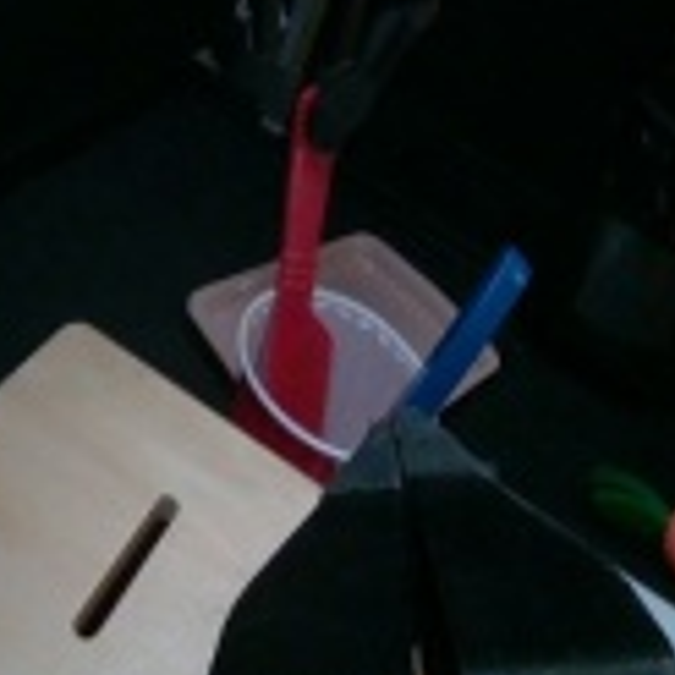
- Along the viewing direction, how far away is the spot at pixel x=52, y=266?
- Around 55.5 centimeters
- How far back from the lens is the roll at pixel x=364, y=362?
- I don't see any roll in this image.
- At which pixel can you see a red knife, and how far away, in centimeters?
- x=293, y=255, 41.3 centimeters
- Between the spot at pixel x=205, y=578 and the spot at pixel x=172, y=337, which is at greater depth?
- The spot at pixel x=172, y=337
